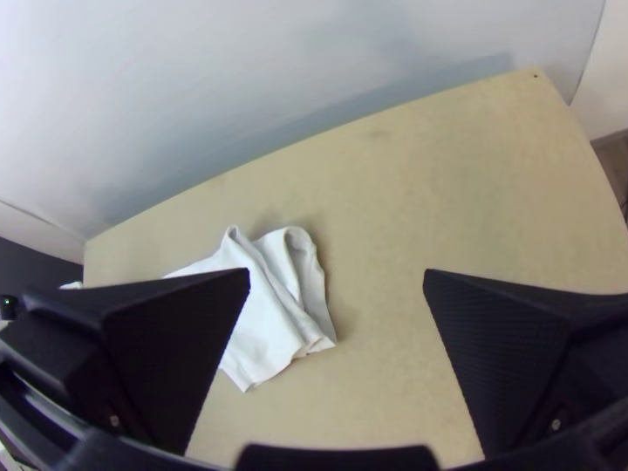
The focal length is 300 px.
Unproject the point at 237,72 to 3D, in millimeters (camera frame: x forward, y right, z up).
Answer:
(453, -138, 276)

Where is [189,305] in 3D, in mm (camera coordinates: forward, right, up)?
(73, -33, -19)

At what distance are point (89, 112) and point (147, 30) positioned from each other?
9.50 inches

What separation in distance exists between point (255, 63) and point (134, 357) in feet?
1.647

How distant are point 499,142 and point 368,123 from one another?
0.203m

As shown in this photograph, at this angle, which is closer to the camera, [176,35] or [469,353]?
[469,353]

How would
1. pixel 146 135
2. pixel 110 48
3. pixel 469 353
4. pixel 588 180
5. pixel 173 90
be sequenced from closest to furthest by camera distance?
1. pixel 469 353
2. pixel 588 180
3. pixel 110 48
4. pixel 173 90
5. pixel 146 135

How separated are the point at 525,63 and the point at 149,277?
940 millimetres

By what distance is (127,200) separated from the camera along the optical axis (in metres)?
0.793

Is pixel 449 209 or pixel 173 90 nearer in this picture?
pixel 449 209

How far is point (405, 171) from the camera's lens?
0.396 m

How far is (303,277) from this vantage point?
1.355 feet

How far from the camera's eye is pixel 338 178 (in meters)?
0.436

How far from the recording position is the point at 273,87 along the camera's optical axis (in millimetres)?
500

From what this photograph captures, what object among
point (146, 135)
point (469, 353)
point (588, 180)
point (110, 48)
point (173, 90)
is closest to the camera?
point (469, 353)

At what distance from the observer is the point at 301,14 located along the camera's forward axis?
35.9 centimetres

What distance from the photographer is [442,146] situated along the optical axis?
14.96 inches

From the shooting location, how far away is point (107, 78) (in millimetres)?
387

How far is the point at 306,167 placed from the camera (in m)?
0.464

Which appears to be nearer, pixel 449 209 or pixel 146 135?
pixel 449 209

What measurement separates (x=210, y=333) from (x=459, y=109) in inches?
17.42

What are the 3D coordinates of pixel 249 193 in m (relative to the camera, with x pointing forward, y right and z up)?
(0.499, -0.109, 0.070)

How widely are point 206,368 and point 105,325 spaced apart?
0.040 m
